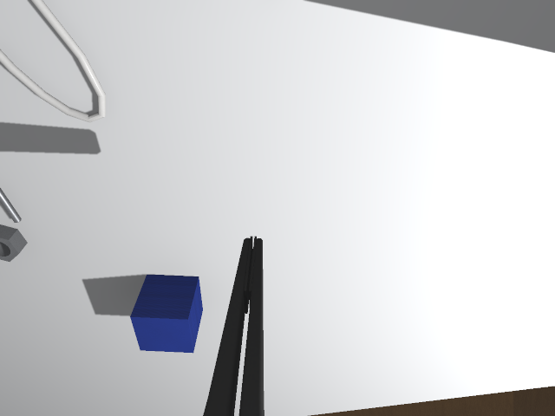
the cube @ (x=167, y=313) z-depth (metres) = 0.24
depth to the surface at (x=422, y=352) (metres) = 0.31
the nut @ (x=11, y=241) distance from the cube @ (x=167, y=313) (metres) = 0.10
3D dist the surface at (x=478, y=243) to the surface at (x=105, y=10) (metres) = 0.23
